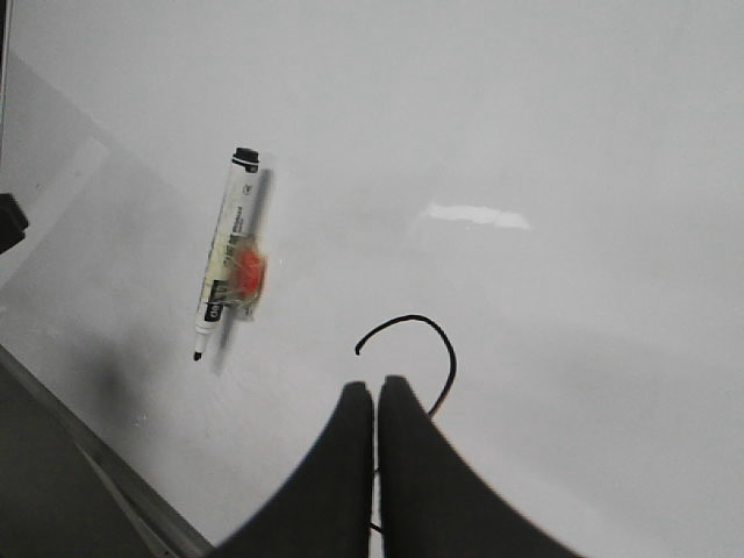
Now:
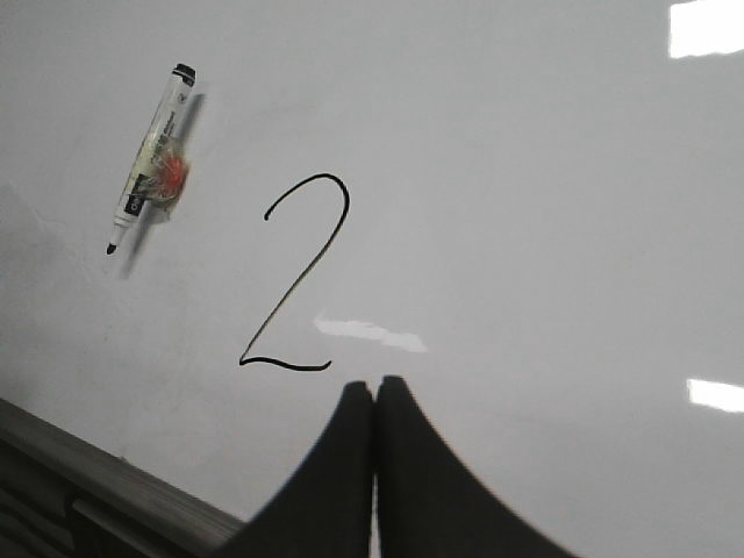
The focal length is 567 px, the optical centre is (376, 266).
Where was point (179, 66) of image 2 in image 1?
[239, 151]
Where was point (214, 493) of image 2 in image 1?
out of view
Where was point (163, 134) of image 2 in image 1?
[232, 233]
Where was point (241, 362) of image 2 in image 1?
hidden
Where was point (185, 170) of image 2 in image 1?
[262, 266]
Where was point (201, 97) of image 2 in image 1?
[269, 173]
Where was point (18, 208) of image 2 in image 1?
[106, 263]
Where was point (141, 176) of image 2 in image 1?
[216, 281]
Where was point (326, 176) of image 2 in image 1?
[421, 318]
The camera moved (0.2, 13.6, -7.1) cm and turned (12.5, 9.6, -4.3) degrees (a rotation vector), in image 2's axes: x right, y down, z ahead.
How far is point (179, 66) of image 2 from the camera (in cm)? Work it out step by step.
Same point in image 1: (239, 151)
Lens distortion: small
Without the rotation = (239, 151) rotated by (-12.5, -9.6, 4.3) degrees = (142, 260)
Parallax in y = 260 − 66 = 194 px
Pixels from centre = 260 − 266 = -6 px
Depth = (focal length × move down − pixels from centre × move ahead) / parallax = (567 × 13.6 − (-6) × (-7.1)) / 194 = (7711.2 − 42.6) / 194 = 7668.6 / 194 = 39.5 cm
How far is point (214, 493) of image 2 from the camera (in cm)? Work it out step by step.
Same point in image 1: out of view, so can't triangulate
Estimated depth ≈ 32.0 cm
